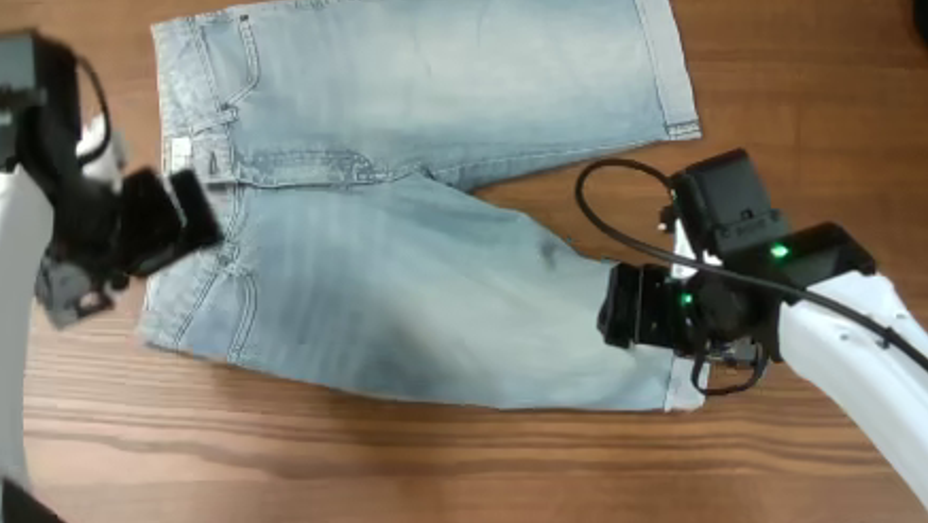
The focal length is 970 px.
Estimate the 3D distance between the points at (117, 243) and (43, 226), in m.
0.14
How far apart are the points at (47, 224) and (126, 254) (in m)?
0.15
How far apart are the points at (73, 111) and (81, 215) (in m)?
0.07
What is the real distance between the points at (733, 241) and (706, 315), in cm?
8.5
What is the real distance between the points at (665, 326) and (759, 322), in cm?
15.2
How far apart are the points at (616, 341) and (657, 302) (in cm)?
4.5
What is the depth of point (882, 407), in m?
0.51
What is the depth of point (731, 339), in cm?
71.7
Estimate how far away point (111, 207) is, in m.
0.64
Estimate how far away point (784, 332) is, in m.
0.58
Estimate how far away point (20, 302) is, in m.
0.49
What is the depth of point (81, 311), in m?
0.71
